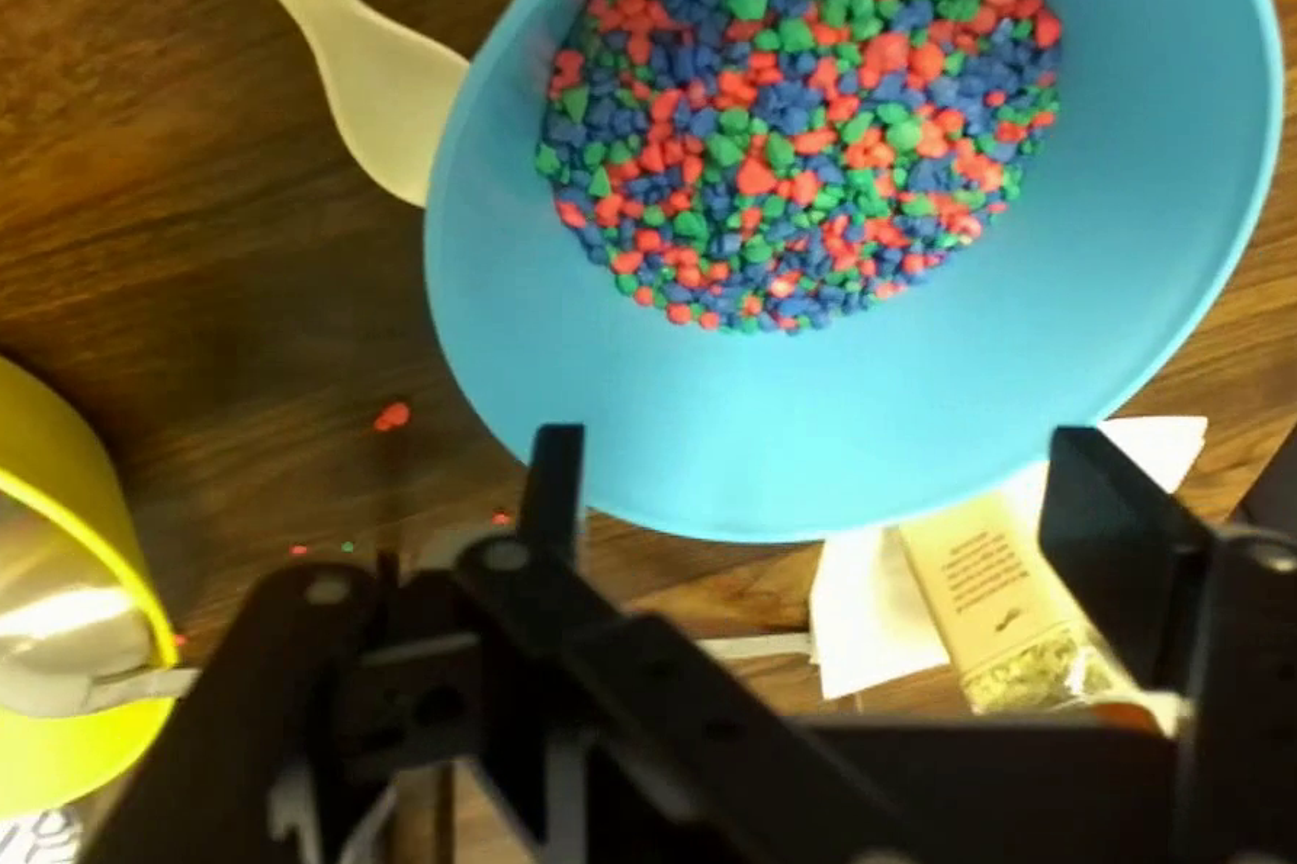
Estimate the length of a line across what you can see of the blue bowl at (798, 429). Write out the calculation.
True size ≈ 17.0 cm
Edges: (427, 188), (1267, 188)
Apparent size = 1267 − 427 = 840 px
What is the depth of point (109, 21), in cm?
23.5
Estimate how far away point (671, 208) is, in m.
0.27
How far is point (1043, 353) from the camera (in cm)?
26.6
